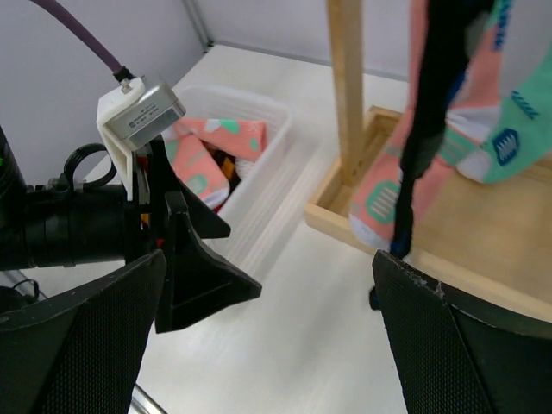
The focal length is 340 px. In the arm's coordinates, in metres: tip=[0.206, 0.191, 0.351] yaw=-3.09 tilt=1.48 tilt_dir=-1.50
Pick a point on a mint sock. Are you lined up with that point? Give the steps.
Mint sock: pixel (520, 140)
Where the gripper would land if it went straight down: (329, 375)
Gap right in the picture ≈ 0.279 m
Gap up in the picture ≈ 0.252 m
Picture right, in the arm's axes = (cos(yaw), sin(yaw)) = (cos(-3.09), sin(-3.09)) = (-0.999, -0.052)
Picture up, in the arm's axes = (-sin(yaw), cos(yaw)) = (0.052, -0.999)
Move = gap right · picture right + gap up · picture up = 0.279 · (-0.999, -0.052) + 0.252 · (0.052, -0.999) = (-0.266, -0.266) m
Target = tip + move = (0.206, 0.191) + (-0.266, -0.266) = (-0.060, -0.075) m
Length of the move = √((-0.266)² + (-0.266)²) = 0.376 m
Lined up (within 0.02 m)? 0.376 ≥ 0.02, so no
